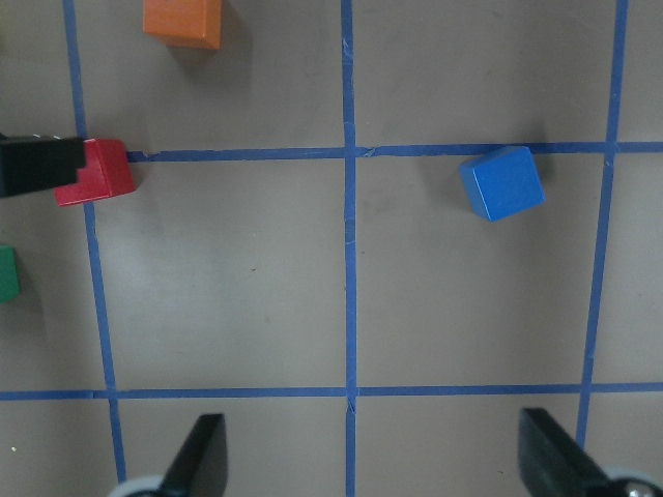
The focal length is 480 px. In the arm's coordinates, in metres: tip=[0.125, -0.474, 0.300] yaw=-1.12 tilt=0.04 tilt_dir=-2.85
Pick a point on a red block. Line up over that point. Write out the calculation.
Red block: pixel (105, 178)
Where the gripper would land: (350, 266)
Gap right in the picture ≈ -0.201 m
Gap up in the picture ≈ 0.088 m
Picture right, in the arm's axes = (cos(yaw), sin(yaw)) = (cos(-1.12), sin(-1.12)) = (0.436, -0.900)
Picture up, in the arm's axes = (-sin(yaw), cos(yaw)) = (0.900, 0.436)
Move = gap right * picture right + gap up * picture up = -0.201 * (0.436, -0.900) + 0.088 * (0.900, 0.436) = (-0.008, 0.219) m
Goal = tip + move = (0.125, -0.474) + (-0.008, 0.219) = (0.117, -0.255) m
Length of the move = sqrt((-0.008)^2 + 0.219^2) = 0.219 m
Lined up before the move (within 0.02 m)? 0.219 >= 0.02, so no
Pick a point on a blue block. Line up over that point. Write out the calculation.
Blue block: pixel (500, 180)
Where the gripper would land: (350, 266)
Gap right in the picture ≈ 0.122 m
Gap up in the picture ≈ 0.079 m
Picture right, in the arm's axes = (cos(yaw), sin(yaw)) = (cos(-1.12), sin(-1.12)) = (0.436, -0.900)
Picture up, in the arm's axes = (-sin(yaw), cos(yaw)) = (0.900, 0.436)
Move = gap right * picture right + gap up * picture up = 0.122 * (0.436, -0.900) + 0.079 * (0.900, 0.436) = (0.124, -0.075) m
Goal = tip + move = (0.125, -0.474) + (0.124, -0.075) = (0.249, -0.549) m
Length of the move = sqrt(0.124^2 + (-0.075)^2) = 0.145 m
Lined up before the move (within 0.02 m)? 0.145 >= 0.02, so no
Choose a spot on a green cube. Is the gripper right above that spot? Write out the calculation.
Green cube: pixel (10, 289)
Where the gripper would land: (350, 266)
Gap right in the picture ≈ -0.321 m
Gap up in the picture ≈ -0.013 m
Picture right, in the arm's axes = (cos(yaw), sin(yaw)) = (cos(-1.12), sin(-1.12)) = (0.436, -0.900)
Picture up, in the arm's axes = (-sin(yaw), cos(yaw)) = (0.900, 0.436)
Move = gap right * picture right + gap up * picture up = -0.321 * (0.436, -0.900) + (-0.013) * (0.900, 0.436) = (-0.152, 0.283) m
Goal = tip + move = (0.125, -0.474) + (-0.152, 0.283) = (-0.027, -0.191) m
Length of the move = sqrt((-0.152)^2 + 0.283^2) = 0.321 m
Lined up (within 0.02 m)? 0.321 >= 0.02, so no
